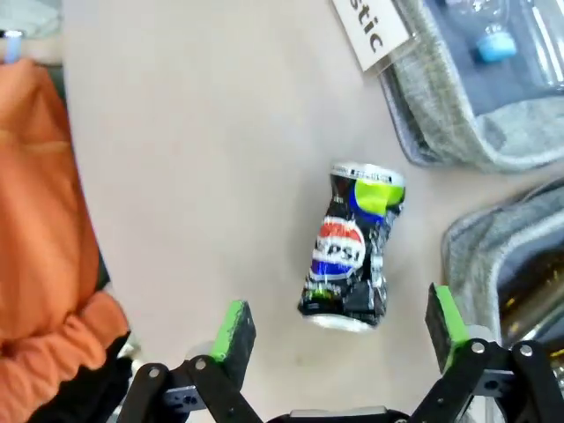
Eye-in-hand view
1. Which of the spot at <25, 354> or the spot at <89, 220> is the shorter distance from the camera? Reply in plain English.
The spot at <25, 354> is nearer.
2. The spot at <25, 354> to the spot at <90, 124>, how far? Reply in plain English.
It comes to 10.1 inches.
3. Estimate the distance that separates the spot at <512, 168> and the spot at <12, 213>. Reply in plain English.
approx 15.9 inches
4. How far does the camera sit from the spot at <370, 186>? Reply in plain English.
7.9 inches from the camera.
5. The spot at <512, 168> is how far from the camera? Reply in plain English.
Looks like 5.7 inches.
